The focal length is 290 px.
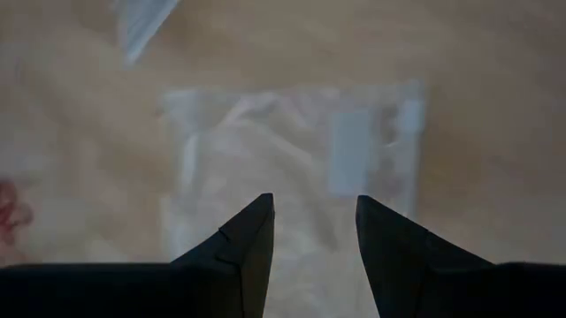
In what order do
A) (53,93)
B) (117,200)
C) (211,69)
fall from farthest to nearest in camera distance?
(53,93) > (117,200) > (211,69)

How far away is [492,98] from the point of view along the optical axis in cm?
12.4

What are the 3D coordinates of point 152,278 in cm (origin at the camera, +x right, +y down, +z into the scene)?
(-1.6, 1.5, 3.5)

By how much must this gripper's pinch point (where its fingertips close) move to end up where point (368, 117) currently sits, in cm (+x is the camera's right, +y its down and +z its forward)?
(3.2, -4.1, 3.9)

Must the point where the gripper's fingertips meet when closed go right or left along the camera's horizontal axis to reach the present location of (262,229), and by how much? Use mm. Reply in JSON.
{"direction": "left", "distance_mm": 17}

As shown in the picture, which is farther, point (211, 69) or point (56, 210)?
point (56, 210)

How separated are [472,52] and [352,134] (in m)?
0.064

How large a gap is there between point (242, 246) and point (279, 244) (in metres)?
0.120

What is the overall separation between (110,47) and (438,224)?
10.40 inches

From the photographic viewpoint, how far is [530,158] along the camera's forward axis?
0.122 m

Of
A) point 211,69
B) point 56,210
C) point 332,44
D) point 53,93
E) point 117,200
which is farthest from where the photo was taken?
point 56,210

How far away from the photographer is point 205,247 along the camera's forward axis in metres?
0.067

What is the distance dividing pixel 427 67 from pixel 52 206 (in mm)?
374

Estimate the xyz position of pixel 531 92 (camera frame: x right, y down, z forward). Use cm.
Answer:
(10.2, -2.8, 11.8)

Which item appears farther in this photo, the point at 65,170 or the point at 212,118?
the point at 65,170

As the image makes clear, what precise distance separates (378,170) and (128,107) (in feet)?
0.650

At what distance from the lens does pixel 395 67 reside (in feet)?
0.459

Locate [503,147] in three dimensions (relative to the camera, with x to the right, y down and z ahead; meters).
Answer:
(0.096, -0.005, 0.125)

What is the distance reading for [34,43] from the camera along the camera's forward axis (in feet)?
0.916

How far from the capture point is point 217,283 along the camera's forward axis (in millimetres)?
47

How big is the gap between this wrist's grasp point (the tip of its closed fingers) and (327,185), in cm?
5.6

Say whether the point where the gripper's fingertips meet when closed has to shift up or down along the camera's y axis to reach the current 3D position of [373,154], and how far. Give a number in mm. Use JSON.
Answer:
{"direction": "up", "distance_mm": 22}

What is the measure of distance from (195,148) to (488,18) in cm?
17.9

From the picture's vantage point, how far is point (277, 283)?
0.187m

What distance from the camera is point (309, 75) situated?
0.160 meters

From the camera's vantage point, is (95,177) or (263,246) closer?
(263,246)

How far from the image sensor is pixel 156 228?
234 millimetres
